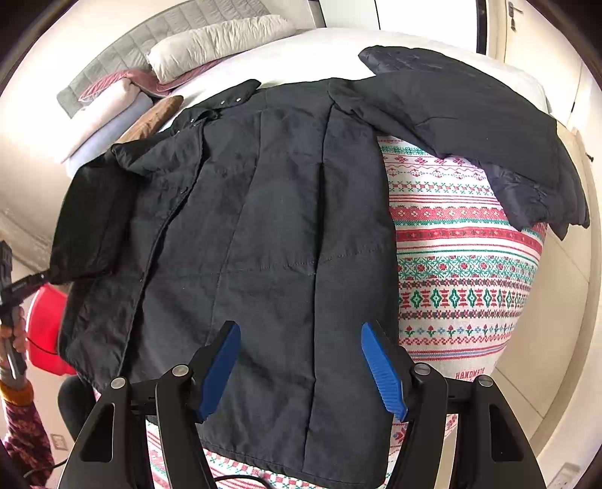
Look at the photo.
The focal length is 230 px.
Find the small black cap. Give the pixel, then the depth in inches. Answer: I can't see the small black cap here.
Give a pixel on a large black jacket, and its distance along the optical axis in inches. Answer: (263, 233), 9.4 in
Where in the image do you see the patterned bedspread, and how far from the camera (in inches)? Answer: (462, 263), 7.3 in
